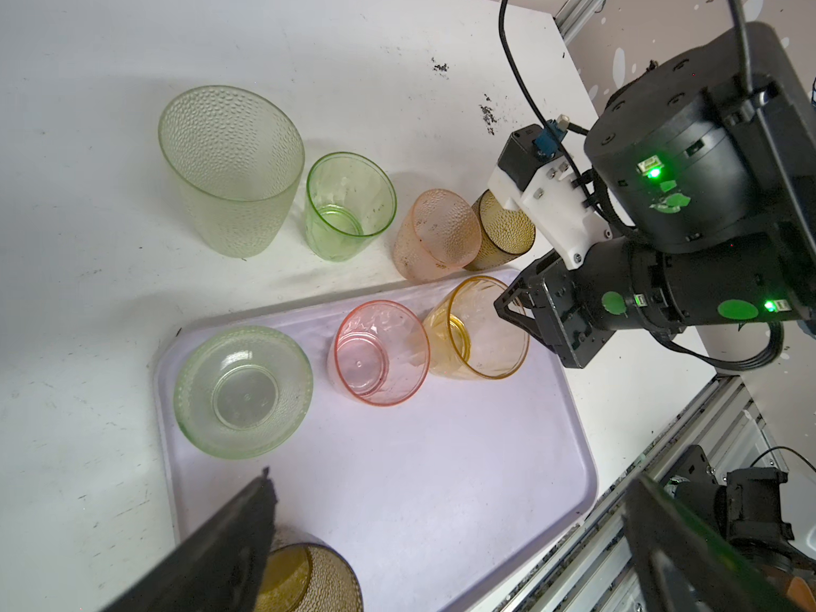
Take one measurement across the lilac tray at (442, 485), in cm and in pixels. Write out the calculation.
Actual size ≈ 39.1 cm
Edge pixels: (171, 498), (579, 423)
Size in pixels = sqrt((579 - 171)^2 + (498 - 423)^2) = 415 px
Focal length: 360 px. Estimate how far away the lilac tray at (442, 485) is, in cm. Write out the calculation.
Distance = focal length * actual size / size in pixels = 360 * 39.1 / 415 = 33.9 cm
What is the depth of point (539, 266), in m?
0.255
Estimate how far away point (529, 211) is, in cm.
24.6
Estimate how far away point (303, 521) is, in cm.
27.8
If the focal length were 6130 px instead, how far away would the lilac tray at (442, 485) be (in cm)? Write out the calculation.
Distance = focal length * actual size / size in pixels = 6130 * 39.1 / 415 = 577.5 cm
